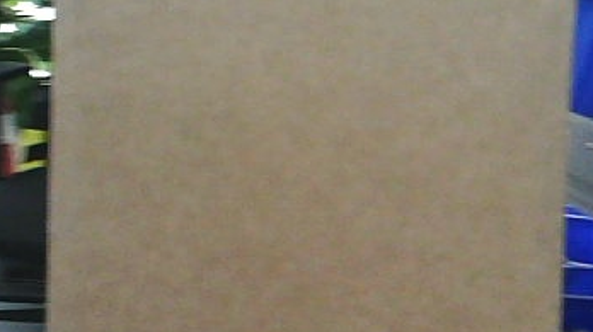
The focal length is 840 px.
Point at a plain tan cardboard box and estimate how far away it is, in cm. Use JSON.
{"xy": [319, 189], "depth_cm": 8.2}
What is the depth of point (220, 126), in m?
0.083
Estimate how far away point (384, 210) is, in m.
0.085
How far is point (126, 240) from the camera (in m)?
0.080
